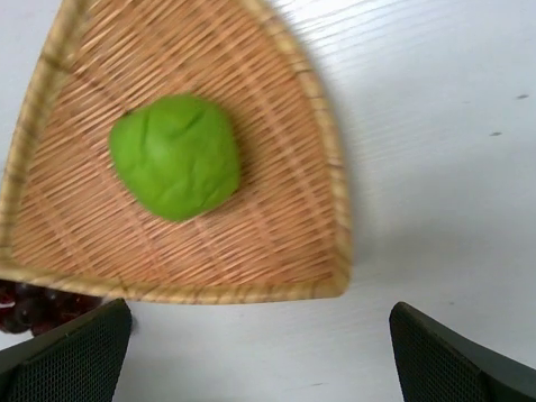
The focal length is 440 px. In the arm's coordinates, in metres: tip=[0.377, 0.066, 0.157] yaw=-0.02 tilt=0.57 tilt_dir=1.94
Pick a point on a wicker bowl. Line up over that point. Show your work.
Wicker bowl: at (128, 44)
Going straight down, the gripper lands at: (315, 215)
Offset right in the picture ≈ -0.114 m
Offset up in the picture ≈ 0.094 m
Picture right, in the arm's axes = (cos(yaw), sin(yaw)) = (cos(-0.02), sin(-0.02)) = (1.000, -0.020)
Picture up, in the arm's axes = (-sin(yaw), cos(yaw)) = (0.020, 1.000)
Move = offset right · picture right + offset up · picture up = -0.114 · (1.000, -0.020) + 0.094 · (0.020, 1.000) = (-0.112, 0.096) m
New position = tip + move = (0.377, 0.066) + (-0.112, 0.096) = (0.265, 0.162) m
Distance to move = √((-0.112)² + 0.096²) = 0.148 m
Lined up already (within 0.02 m)? 0.148 ≥ 0.02, so no
